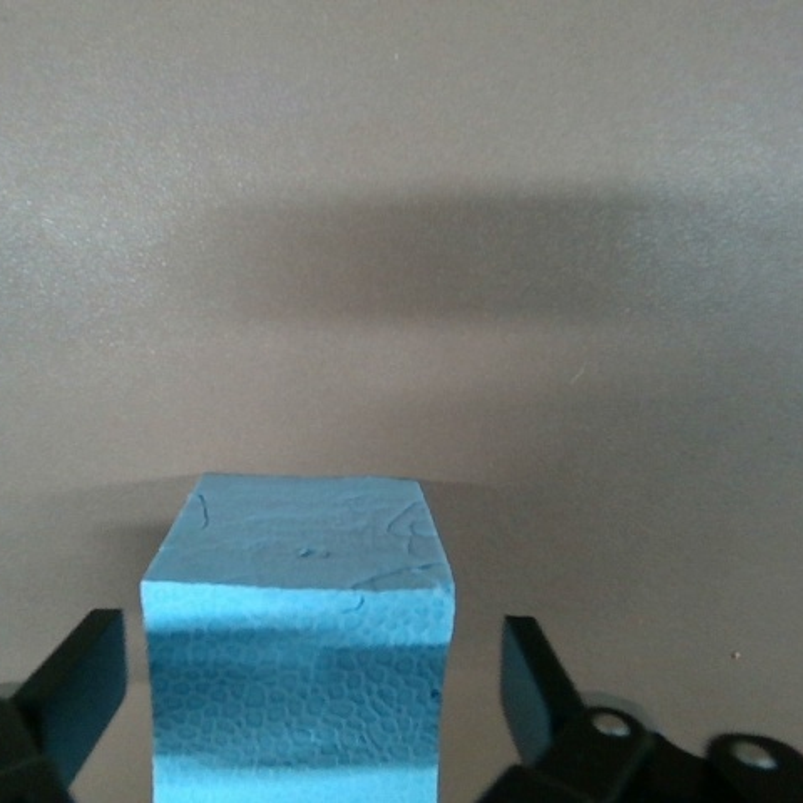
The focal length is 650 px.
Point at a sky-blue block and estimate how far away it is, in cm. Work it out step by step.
Pixel: (300, 593)
Edge pixels: (148, 639), (449, 639)
Span in pixels = 449 − 148 = 301 px
Actual span ≈ 5.4 cm
Depth = focal length × actual span / span in pixels = 650 × 5.4 / 301 = 11.7 cm
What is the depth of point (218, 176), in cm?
15.3
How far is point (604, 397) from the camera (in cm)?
16.8
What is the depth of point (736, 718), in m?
0.192
